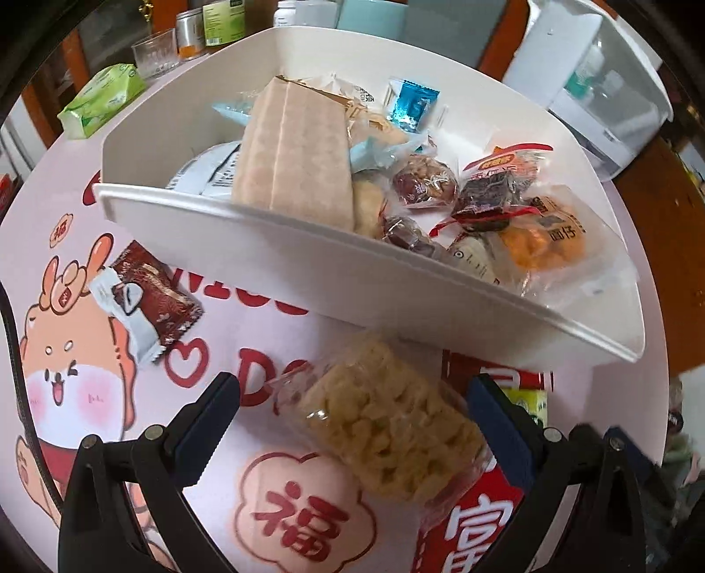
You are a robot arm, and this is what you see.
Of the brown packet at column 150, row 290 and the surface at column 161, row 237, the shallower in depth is the surface at column 161, row 237.
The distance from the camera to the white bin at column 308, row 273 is 0.10 m.
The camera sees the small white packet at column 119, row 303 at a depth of 0.11 m.
